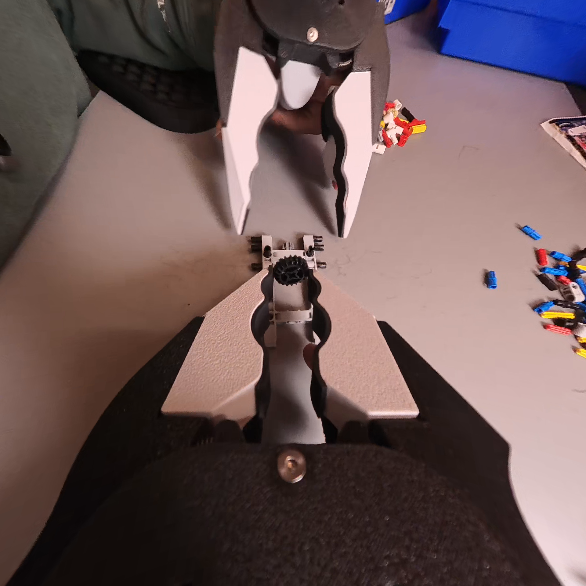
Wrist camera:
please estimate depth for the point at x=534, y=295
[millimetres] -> 196 millimetres
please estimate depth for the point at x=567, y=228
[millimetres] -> 228 millimetres
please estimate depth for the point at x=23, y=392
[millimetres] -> 144 millimetres
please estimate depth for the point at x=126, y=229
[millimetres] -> 194 millimetres
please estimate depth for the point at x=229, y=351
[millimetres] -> 80 millimetres
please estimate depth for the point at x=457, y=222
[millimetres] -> 222 millimetres
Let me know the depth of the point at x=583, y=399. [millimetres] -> 165 millimetres
